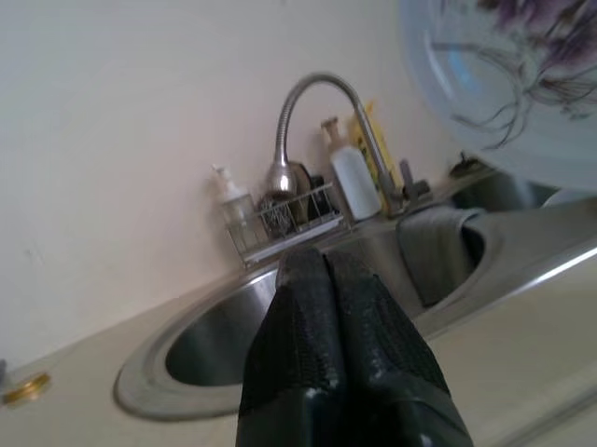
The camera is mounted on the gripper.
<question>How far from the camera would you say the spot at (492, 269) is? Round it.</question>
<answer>28 cm</answer>
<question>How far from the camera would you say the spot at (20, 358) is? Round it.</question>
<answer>60 cm</answer>
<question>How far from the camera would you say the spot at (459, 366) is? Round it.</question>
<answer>18 cm</answer>
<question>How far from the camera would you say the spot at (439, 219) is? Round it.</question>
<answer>48 cm</answer>
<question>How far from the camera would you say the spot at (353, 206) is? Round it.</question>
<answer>65 cm</answer>
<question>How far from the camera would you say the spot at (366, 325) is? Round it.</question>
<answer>7 cm</answer>
